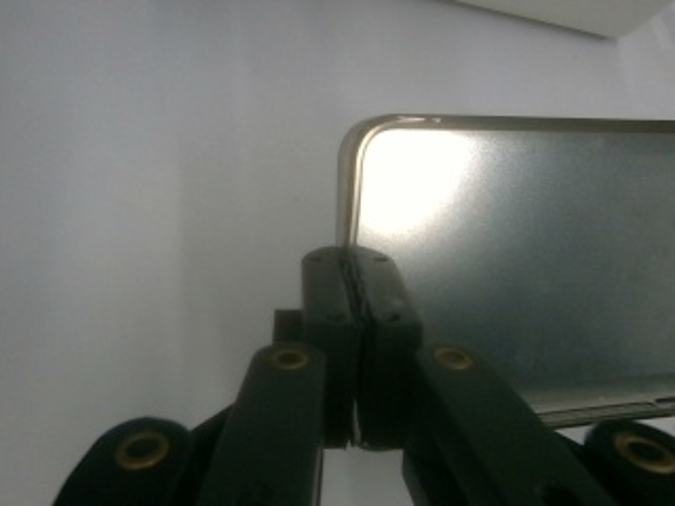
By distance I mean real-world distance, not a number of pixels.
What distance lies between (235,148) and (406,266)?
0.12 metres

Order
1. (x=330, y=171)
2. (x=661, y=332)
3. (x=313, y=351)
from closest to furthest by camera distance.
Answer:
1. (x=313, y=351)
2. (x=661, y=332)
3. (x=330, y=171)

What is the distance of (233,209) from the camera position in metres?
0.18

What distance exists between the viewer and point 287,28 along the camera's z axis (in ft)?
0.71

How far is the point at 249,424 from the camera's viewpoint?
5.6cm

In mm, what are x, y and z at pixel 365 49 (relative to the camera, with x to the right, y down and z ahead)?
(14, -102, 232)

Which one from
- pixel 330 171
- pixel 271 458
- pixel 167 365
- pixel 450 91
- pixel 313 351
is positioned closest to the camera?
pixel 271 458

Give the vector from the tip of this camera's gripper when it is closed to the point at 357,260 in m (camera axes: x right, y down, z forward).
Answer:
(0.004, -0.007, -0.021)

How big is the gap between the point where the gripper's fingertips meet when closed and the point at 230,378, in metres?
0.07

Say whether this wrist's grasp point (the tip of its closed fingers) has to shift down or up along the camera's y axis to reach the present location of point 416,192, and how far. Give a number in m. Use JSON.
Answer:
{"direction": "up", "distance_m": 0.020}

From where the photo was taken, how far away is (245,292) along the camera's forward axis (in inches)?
6.67

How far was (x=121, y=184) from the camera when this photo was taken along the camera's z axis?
16.4 cm

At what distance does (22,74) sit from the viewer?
0.16 metres

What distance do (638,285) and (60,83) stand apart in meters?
0.20

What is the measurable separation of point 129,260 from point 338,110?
115 millimetres

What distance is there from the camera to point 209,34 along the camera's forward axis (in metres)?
0.20

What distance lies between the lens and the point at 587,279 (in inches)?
4.41

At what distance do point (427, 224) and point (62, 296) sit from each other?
0.403 ft

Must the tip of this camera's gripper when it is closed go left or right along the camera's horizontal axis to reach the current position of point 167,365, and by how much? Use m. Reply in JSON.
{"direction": "left", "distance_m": 0.058}

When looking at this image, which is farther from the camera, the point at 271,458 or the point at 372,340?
the point at 372,340

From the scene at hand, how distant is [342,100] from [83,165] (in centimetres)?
11.7

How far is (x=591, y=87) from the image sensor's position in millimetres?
291

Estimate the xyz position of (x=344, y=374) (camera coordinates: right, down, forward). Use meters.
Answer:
(0.001, 0.021, 0.078)

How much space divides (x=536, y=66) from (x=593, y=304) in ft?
0.69

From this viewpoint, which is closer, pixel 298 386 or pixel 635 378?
pixel 298 386

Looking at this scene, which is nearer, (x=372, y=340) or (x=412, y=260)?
(x=372, y=340)

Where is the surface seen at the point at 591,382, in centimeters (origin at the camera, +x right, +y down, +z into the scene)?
(6.6, 3.4, 12.4)
